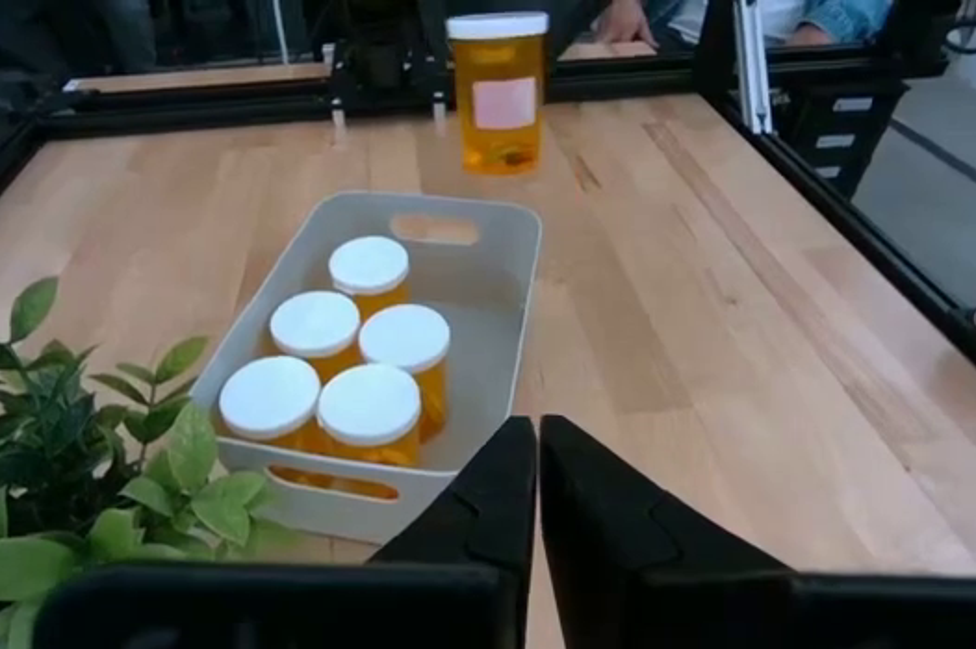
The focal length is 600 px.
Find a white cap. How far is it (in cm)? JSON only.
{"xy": [368, 410], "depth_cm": 24.6}
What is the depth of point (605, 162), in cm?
53.5
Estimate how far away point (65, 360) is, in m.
0.20
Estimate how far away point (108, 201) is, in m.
0.50
